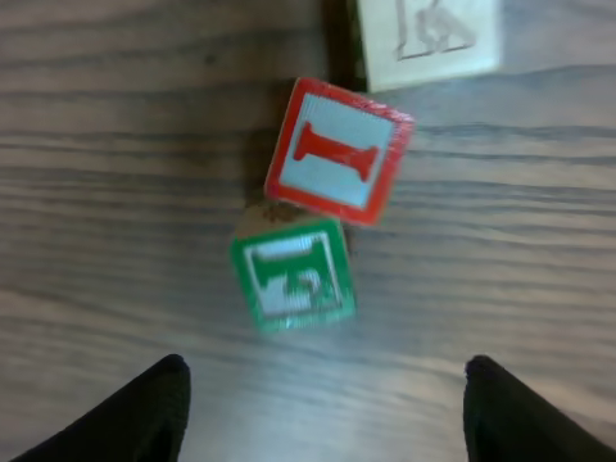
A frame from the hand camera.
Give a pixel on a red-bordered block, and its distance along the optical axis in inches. (339, 149), 3.9 inches
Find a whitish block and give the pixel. (429, 40)
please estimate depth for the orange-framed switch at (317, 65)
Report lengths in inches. no orange-framed switch in view
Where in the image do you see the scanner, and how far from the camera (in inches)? not found
